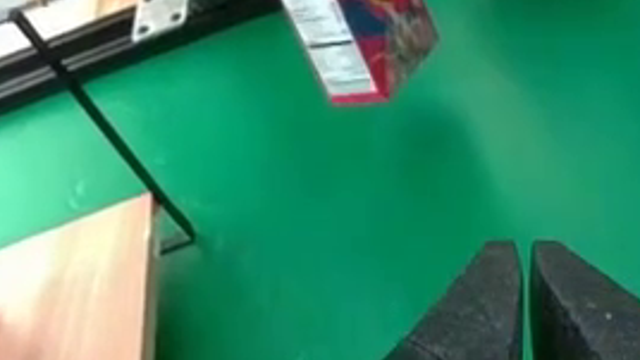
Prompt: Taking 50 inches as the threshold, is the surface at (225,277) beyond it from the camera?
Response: Nope

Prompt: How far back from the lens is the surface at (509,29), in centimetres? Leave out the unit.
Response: 53.6

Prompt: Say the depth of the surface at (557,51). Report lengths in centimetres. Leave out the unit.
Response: 50.1

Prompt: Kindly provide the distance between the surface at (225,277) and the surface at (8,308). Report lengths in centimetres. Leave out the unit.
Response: 11.8

